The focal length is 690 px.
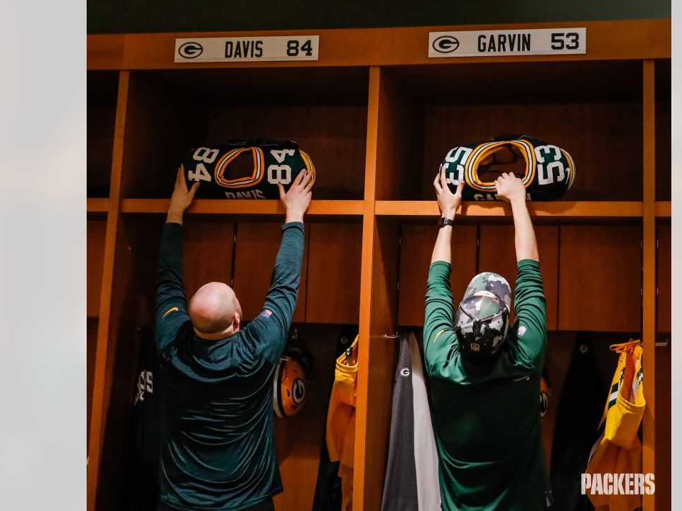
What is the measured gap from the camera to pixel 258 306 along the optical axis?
299 centimetres

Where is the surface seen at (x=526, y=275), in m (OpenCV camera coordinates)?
(0.64, 0.07, 2.37)

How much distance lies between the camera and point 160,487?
2.48 m

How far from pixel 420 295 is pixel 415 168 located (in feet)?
1.96

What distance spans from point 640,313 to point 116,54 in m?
2.32

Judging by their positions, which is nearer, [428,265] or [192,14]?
[428,265]

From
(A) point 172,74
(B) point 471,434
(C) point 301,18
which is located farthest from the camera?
(C) point 301,18

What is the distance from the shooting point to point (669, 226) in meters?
2.51

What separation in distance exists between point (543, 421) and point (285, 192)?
1440mm

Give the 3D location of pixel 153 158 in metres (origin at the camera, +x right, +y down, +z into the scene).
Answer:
(-0.80, -0.42, 3.03)

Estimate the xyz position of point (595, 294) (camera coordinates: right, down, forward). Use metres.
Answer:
(1.02, 0.15, 2.72)

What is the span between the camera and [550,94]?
2.90m

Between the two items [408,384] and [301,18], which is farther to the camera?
[301,18]

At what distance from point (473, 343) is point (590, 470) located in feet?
2.48

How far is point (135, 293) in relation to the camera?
9.69ft

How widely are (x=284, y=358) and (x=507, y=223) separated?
108cm

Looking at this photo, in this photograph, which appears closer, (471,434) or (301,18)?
(471,434)

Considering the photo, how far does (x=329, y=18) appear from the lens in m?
3.38

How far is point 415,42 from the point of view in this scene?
2594mm

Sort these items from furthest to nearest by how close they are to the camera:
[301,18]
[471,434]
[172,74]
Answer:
[301,18] > [172,74] > [471,434]

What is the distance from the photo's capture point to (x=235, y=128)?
11.1ft

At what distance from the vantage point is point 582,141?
9.80 feet

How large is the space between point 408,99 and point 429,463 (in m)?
1.51
